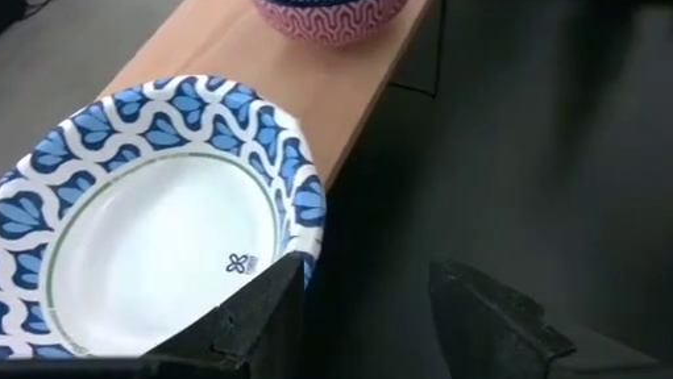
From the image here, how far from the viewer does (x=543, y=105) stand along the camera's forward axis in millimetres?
440

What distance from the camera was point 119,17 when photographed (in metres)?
2.147

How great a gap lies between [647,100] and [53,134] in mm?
509

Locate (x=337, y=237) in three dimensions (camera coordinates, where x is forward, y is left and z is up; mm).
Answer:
(397, -1, -45)

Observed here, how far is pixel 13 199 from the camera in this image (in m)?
0.225

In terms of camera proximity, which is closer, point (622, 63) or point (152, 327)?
point (152, 327)

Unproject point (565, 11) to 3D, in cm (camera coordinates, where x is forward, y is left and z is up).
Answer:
(50.3, -26.8, 20.8)

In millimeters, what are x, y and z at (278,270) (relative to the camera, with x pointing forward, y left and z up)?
(92, 13, -18)

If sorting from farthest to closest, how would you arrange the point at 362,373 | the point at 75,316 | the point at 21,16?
the point at 21,16, the point at 362,373, the point at 75,316

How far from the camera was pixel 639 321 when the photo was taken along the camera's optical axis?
327 mm

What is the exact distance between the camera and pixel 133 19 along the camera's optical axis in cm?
212.4

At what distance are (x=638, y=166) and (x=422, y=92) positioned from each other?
0.707 feet

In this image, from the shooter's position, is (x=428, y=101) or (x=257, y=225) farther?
(x=428, y=101)

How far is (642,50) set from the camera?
45.8 centimetres

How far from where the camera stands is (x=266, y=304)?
2.94 inches

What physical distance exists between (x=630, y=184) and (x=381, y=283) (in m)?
0.241

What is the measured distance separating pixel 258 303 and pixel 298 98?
23.0cm

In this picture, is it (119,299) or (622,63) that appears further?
(622,63)

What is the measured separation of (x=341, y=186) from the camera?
1.392 ft

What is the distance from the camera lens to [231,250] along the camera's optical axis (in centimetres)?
23.5

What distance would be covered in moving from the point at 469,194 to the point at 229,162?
238mm

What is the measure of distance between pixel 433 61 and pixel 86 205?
0.388m

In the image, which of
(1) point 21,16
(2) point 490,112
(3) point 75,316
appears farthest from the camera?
(1) point 21,16
